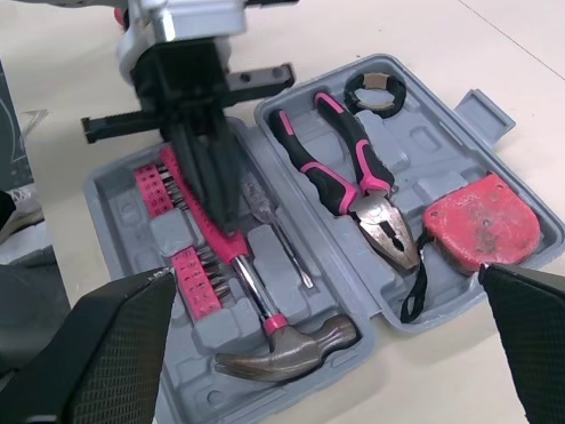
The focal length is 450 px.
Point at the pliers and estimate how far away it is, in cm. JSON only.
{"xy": [380, 222], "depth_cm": 26.7}
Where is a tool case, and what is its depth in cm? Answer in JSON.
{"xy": [436, 150], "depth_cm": 29.7}
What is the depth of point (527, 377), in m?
0.084
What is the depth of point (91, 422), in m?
0.061
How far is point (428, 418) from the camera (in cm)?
22.3
